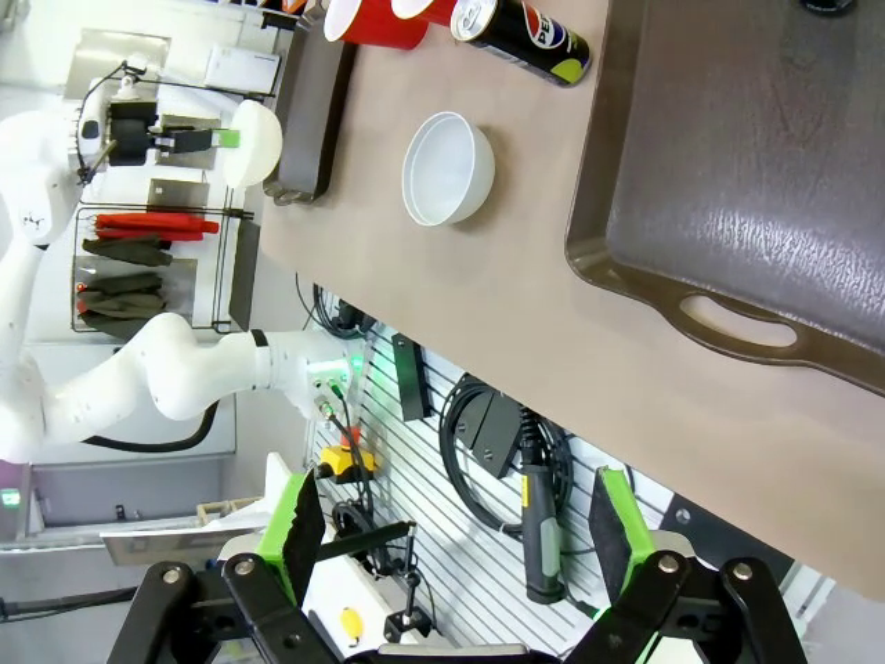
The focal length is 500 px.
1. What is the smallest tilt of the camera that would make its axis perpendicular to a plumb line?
around 39 deg
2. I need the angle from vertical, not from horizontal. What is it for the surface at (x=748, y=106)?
around 89 deg
